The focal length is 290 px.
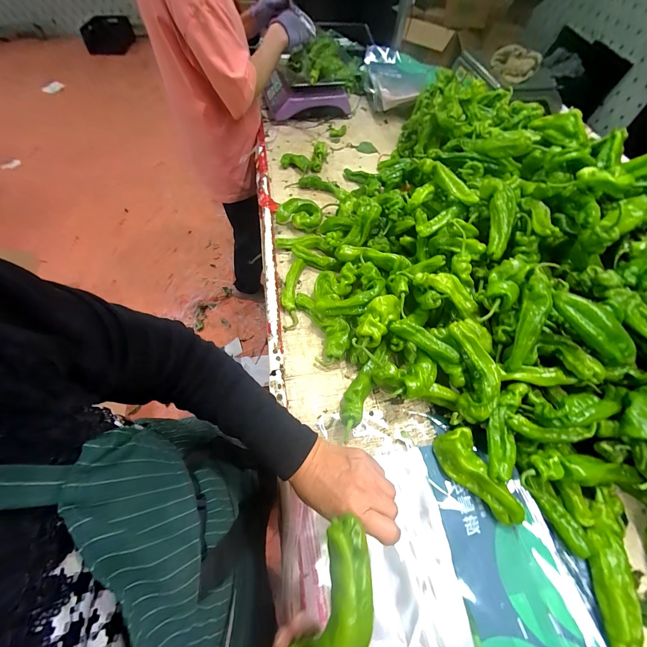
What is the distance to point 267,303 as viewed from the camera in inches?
22.68

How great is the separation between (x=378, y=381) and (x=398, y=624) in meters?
0.295

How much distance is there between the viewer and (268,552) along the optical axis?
0.979m

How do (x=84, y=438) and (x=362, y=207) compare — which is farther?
(x=362, y=207)

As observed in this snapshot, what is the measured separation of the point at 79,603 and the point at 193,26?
0.927 m

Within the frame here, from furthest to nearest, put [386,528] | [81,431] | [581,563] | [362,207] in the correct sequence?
[362,207] > [581,563] > [386,528] > [81,431]

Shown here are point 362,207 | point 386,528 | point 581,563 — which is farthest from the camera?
point 362,207

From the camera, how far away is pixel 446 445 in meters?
0.432

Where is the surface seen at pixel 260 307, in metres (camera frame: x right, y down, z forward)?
(-0.333, -0.084, 1.512)

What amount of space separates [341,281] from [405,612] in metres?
0.494

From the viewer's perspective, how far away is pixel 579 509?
0.389 metres

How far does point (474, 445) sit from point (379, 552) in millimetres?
215

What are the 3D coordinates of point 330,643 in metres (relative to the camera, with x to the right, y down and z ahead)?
(0.005, 0.256, 0.229)

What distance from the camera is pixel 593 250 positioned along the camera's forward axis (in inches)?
18.06

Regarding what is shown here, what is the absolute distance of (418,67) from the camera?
1.104m

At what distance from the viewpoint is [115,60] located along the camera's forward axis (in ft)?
6.226

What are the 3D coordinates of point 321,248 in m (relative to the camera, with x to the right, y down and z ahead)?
(-0.004, -0.179, 0.680)

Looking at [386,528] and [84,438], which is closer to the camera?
[84,438]

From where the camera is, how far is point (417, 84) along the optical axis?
3.796 ft

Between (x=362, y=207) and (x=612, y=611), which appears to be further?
(x=362, y=207)

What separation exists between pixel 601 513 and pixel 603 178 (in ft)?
1.687

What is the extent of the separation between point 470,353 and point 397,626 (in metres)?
0.357

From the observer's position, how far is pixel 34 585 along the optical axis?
14.7 cm
